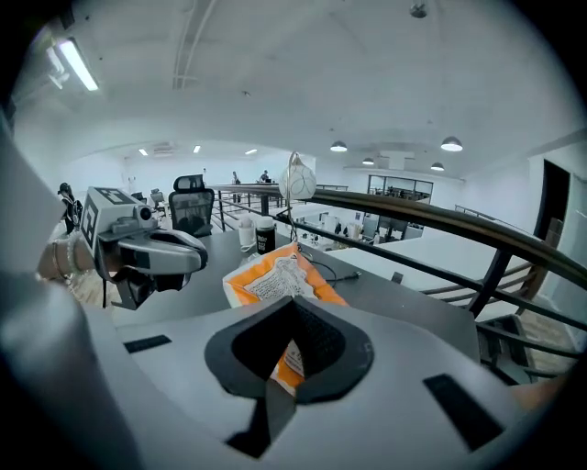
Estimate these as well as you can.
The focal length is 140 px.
> Checking: how far is the pack from my camera right now, in cm? A rough figure will do.
12 centimeters
> Quick one: depth of the spot at (236, 189), in cm? A rough figure will do.
150 centimeters
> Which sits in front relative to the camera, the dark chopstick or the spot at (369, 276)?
not in the image
> If I'm looking through this camera, how far away is the spot at (367, 118), in cm? A rough figure will do.
289 centimeters
